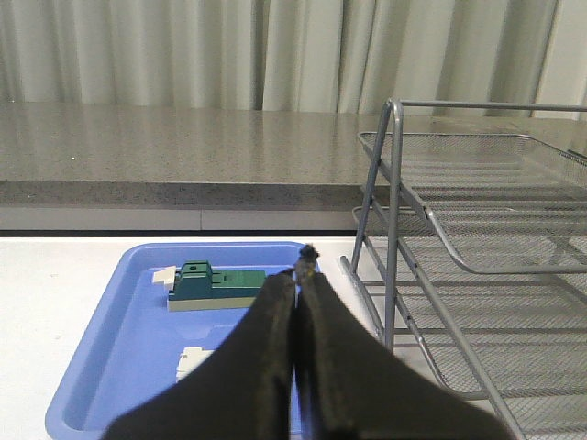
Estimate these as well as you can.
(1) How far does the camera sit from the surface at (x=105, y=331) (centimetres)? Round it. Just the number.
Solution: 48
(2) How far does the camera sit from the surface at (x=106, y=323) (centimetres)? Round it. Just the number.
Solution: 49
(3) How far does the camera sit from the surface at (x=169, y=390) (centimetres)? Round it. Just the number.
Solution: 6
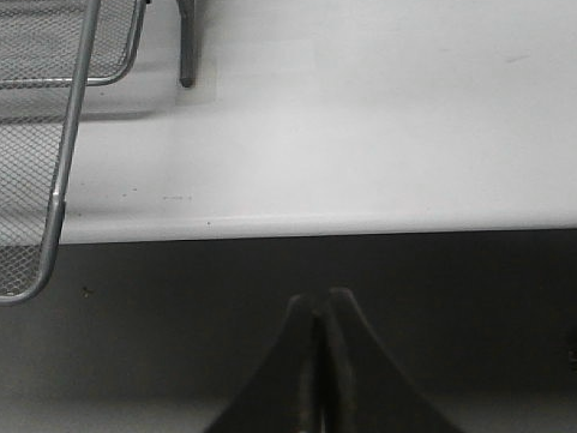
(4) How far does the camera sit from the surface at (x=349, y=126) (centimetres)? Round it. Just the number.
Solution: 41
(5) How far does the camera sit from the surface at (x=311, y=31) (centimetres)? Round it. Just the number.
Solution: 45
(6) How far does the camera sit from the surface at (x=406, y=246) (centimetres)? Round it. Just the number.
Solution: 112
